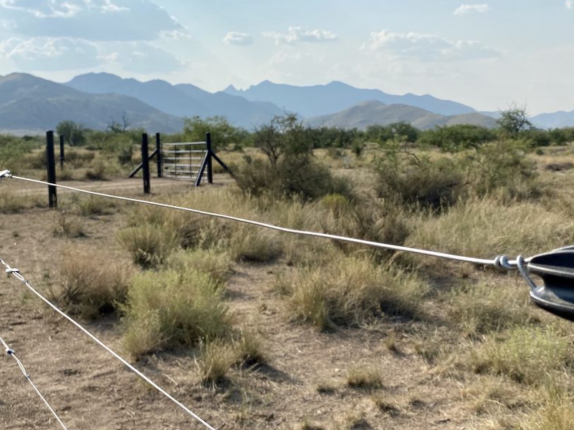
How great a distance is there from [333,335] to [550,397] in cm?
312

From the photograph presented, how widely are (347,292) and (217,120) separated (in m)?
37.9

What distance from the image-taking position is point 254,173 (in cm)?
1781

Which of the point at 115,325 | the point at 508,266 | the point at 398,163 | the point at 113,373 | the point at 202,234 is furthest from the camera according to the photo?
the point at 398,163

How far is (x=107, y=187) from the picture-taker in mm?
25234

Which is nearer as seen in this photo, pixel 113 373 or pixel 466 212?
pixel 113 373

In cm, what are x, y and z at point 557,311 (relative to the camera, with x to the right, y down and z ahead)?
(60, 22, 152)

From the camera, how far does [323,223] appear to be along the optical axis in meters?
12.4

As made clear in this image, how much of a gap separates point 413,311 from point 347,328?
2.96 ft

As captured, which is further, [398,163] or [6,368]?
[398,163]

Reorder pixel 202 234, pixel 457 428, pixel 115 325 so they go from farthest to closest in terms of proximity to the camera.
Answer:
pixel 202 234, pixel 115 325, pixel 457 428

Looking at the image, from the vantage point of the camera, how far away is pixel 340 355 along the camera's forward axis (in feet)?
23.1

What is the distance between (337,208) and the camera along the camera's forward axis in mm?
13308

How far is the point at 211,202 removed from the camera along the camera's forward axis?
15.1 metres

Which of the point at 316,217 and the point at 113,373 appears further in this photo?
the point at 316,217

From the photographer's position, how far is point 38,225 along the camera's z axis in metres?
15.7

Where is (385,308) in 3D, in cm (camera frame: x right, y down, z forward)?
(119, 113, 843)

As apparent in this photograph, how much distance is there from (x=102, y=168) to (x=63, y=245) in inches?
792

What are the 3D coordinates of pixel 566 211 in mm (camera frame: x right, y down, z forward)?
(5773, -68, 14057)

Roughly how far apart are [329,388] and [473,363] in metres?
1.35

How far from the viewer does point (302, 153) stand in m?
18.4

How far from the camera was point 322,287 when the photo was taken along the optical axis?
827 centimetres

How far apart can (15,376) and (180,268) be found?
3.84 metres
